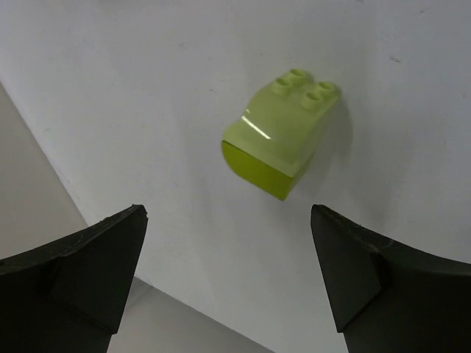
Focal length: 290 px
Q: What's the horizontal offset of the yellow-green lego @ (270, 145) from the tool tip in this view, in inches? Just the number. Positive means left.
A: -0.9
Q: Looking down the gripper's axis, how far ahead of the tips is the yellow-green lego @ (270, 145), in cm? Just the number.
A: 2.0
